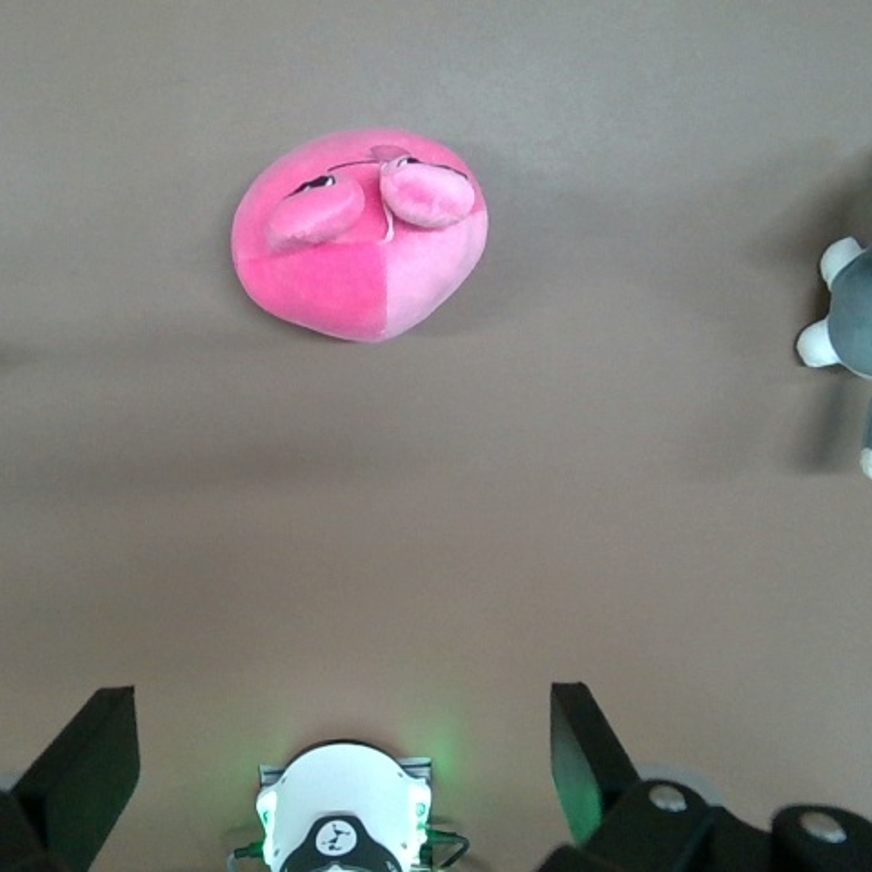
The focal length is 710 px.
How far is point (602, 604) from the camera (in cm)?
70.6
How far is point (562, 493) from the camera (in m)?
0.667
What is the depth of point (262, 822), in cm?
74.3
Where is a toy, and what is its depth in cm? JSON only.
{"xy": [360, 227], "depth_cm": 43.8}
